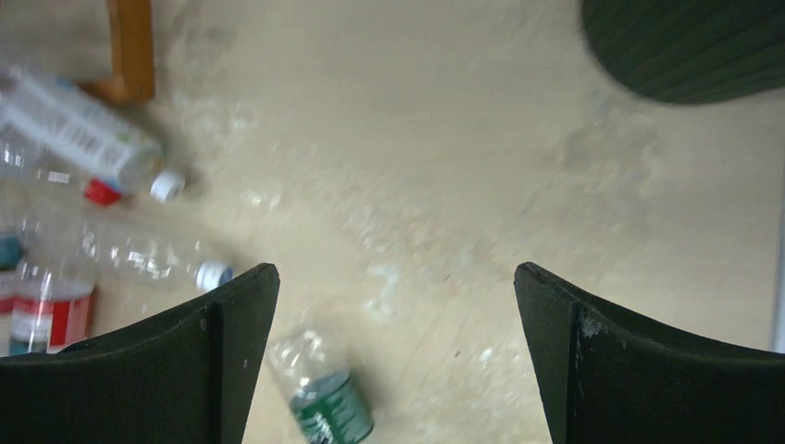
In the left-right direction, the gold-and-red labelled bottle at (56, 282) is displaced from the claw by 35 centimeters to the left.
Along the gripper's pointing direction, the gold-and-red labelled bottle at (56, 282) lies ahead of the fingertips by 13 centimeters.
